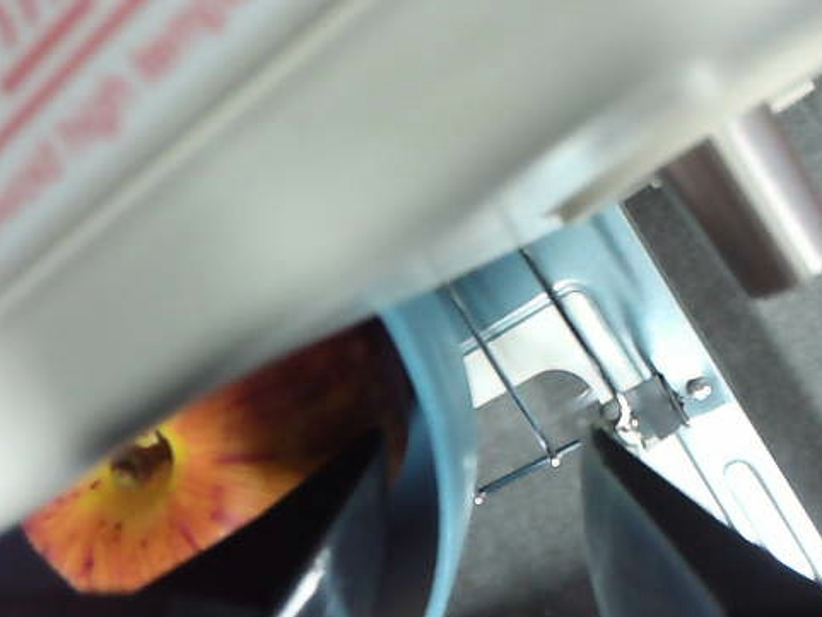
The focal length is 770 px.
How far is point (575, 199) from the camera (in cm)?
7.8
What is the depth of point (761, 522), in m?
0.20
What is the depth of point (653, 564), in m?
0.09
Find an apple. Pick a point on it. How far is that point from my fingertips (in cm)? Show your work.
Where the fingertips would meet: pixel (489, 447), depth ≈ 13.4 cm
Apple: pixel (187, 481), depth ≈ 12.7 cm
Ahead = object depth - fingertip depth = 12.7 - 13.4 = -0.7 cm
Right of the fingertips ≈ -4.9 cm
Down from the fingertips ≈ 0.4 cm
Distance = sqrt(ahead^2 + right^2 + down^2) = sqrt((-0.7)^2 + (-4.9)^2 + 0.4^2) = 5.0 cm
